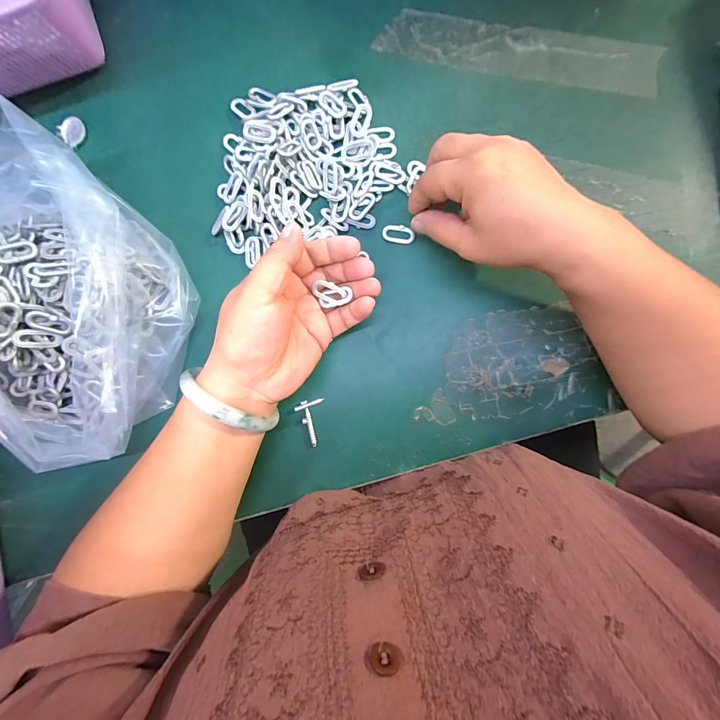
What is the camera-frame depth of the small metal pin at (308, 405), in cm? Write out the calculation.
Opposite edges: (293, 408), (323, 399)
Real size across the view ≈ 2.6 cm
Apparent size = √((323 − 293)² + (408 − 399)²) = 31 px
Focal length ≈ 330 px
Distance from the camera = focal length × real size ÷ apparent size = 330 × 2.6 ÷ 31 = 27.7 cm
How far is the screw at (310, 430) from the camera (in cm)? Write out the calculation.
Opposite edges: (304, 408), (314, 447)
Real size across the view ≈ 3.2 cm
Apparent size = √((314 − 304)² + (447 − 408)²) = 40 px
Distance from the camera = focal length × real size ÷ apparent size = 330 × 3.2 ÷ 40 = 26.4 cm
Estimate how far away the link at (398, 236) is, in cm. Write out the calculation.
Opposite edges: (381, 232), (415, 236)
Real size across the view ≈ 2.8 cm
Apparent size = √((415 − 381)² + (236 − 232)²) = 34 px
Distance from the camera = focal length × real size ÷ apparent size = 330 × 2.8 ÷ 34 = 27.2 cm
